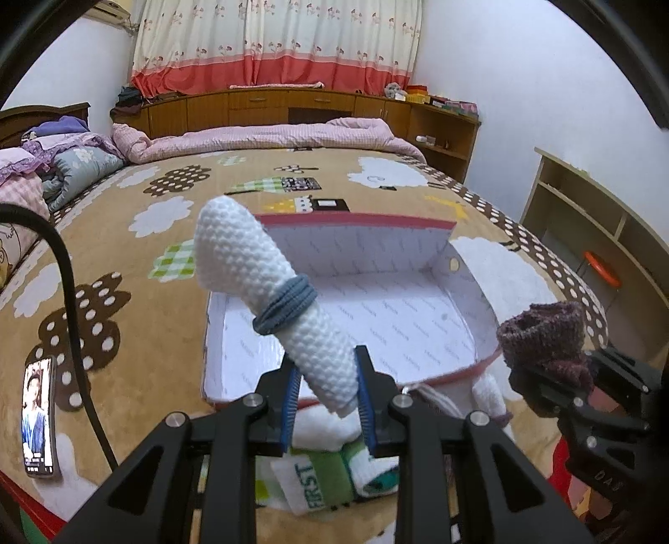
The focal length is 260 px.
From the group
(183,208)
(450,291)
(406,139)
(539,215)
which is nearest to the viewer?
(450,291)

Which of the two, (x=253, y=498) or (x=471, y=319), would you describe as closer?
(x=253, y=498)

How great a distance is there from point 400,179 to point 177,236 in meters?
0.628

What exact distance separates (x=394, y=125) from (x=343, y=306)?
229.6 centimetres

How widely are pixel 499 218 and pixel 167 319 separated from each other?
2.558 ft

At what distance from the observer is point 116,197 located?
1.843ft

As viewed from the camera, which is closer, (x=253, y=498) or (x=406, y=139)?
(x=253, y=498)

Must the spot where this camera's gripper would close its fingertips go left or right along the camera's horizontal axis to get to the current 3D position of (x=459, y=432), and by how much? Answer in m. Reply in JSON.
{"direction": "right", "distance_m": 0.044}

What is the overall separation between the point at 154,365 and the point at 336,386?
0.695 ft

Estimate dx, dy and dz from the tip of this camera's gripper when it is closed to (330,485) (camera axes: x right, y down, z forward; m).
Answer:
(0.005, 0.100, 0.005)

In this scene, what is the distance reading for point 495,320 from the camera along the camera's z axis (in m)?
0.224

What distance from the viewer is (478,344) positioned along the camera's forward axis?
246mm

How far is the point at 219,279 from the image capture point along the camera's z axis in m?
0.100

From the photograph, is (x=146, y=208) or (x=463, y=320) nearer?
(x=463, y=320)

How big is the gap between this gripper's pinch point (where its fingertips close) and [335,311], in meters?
0.146

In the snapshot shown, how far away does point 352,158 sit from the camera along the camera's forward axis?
842mm

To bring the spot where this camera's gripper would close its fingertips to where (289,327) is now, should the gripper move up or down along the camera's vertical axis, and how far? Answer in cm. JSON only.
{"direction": "up", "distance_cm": 1.9}

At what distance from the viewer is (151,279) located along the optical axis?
30.6cm

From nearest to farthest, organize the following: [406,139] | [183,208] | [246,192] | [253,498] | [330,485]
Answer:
[253,498] → [330,485] → [183,208] → [246,192] → [406,139]

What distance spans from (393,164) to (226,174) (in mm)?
589

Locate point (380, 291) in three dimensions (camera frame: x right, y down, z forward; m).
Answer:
(0.069, 0.007, 0.303)

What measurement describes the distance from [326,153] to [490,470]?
0.993 metres

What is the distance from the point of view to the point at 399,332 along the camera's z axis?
26.4cm

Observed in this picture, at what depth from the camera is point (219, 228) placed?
0.298 feet

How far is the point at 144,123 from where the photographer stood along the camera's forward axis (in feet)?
4.997

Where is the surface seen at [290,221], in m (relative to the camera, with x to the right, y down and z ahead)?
(-0.033, -0.064, 0.248)

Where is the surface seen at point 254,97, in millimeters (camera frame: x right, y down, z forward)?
(-594, -1615, 1703)
